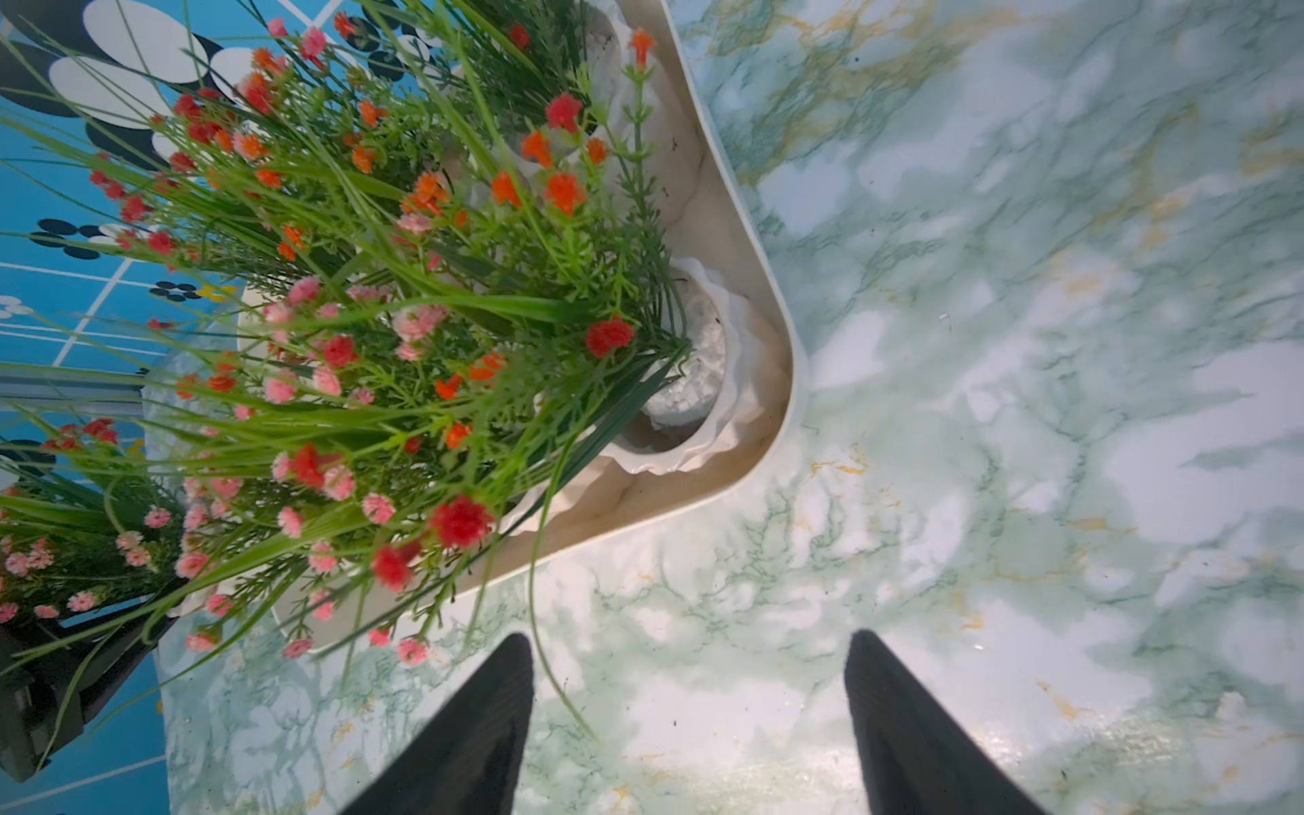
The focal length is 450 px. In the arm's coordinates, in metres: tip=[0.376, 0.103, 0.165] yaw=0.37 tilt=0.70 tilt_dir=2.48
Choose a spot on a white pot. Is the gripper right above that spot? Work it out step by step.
White pot: pixel (649, 448)
Where the gripper would land: (796, 542)
Gap right in the image ≈ -0.047 m
Gap up in the image ≈ 0.043 m
Image right, in the arm's axes = (cos(yaw), sin(yaw)) = (cos(0.37), sin(0.37)) = (0.932, 0.362)
Image up, in the arm's axes = (-sin(yaw), cos(yaw)) = (-0.362, 0.932)
Move = gap right · image right + gap up · image up = -0.047 · (0.932, 0.362) + 0.043 · (-0.362, 0.932) = (-0.059, 0.023) m
New position = tip + move = (0.376, 0.103) + (-0.059, 0.023) = (0.317, 0.126) m
Length of the move = √((-0.059)² + 0.023²) = 0.063 m
Lined up (within 0.02 m)? 0.063 ≥ 0.02, so no
